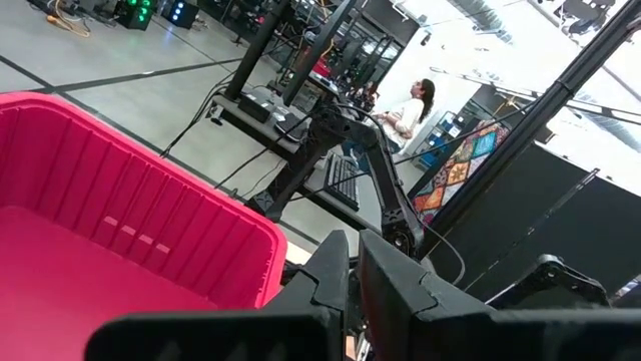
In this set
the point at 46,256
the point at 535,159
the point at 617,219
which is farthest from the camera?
the point at 535,159

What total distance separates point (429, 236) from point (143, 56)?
4232 millimetres

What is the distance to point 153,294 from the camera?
1.742 ft

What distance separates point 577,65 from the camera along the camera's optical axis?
0.58m

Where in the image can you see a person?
[411,111]

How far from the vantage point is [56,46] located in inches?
112.03

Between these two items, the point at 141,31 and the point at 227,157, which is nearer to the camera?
the point at 227,157

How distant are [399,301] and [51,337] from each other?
0.52 m

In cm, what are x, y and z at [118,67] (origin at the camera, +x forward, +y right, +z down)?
(322.4, -205.2, -116.4)

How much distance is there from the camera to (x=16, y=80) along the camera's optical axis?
2211mm

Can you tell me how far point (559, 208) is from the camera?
277.0 cm

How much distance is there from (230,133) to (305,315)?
12.054 ft

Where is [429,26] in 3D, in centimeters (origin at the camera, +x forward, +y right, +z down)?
(488.5, 160.8, -238.0)

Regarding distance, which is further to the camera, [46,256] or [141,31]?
[141,31]

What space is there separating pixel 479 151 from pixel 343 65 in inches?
93.39

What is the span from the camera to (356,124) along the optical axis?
0.58m

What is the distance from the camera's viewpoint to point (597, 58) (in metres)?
0.56

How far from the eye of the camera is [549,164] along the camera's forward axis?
10.061 feet
